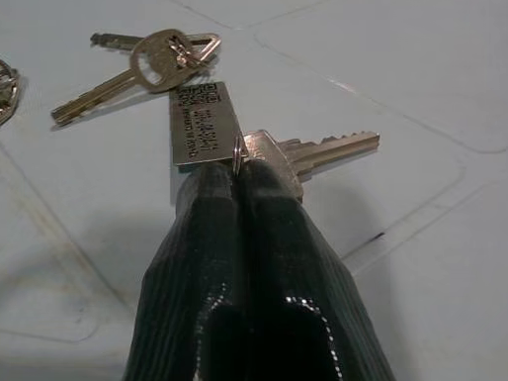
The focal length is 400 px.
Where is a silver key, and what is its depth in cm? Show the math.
Position in the image: (168, 50)
Endpoints: (52, 116), (192, 46)
Apparent span = √((192 − 52)² + (116 − 46)²) = 157 px
Real span ≈ 5.5 cm
Depth = focal length × real span ÷ apparent span = 400 × 5.5 ÷ 157 = 14.0 cm
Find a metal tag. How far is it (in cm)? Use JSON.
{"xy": [204, 122], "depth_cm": 15.3}
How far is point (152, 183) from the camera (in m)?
0.115
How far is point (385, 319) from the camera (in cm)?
8.7
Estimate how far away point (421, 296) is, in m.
0.090
